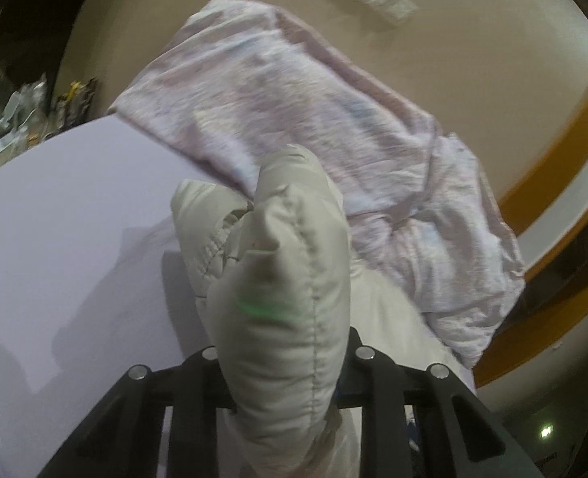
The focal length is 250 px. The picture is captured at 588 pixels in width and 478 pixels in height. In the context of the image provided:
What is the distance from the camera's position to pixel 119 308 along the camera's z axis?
0.171m

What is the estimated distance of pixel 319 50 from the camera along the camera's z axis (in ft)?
1.120

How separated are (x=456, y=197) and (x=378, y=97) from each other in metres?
0.265

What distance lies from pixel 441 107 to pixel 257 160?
430 millimetres

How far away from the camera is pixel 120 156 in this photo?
26.6 centimetres

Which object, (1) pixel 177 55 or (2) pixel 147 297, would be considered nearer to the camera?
(2) pixel 147 297

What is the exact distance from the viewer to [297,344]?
60 millimetres

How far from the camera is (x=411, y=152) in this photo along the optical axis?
0.410 m

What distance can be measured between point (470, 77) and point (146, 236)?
68.5 centimetres

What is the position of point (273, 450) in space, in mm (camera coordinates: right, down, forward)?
(-7, 72, 62)

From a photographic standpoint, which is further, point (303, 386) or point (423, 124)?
point (423, 124)

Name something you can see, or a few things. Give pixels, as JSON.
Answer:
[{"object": "white bed sheet", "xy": [68, 233]}]

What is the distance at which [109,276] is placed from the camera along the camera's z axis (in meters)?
0.180

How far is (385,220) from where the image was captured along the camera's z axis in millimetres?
471

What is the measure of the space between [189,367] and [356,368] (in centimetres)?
5.5

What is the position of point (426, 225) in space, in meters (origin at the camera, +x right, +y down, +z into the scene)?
(0.279, -0.031, 0.473)

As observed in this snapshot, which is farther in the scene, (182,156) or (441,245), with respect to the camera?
(441,245)

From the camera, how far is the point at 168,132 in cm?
33.6
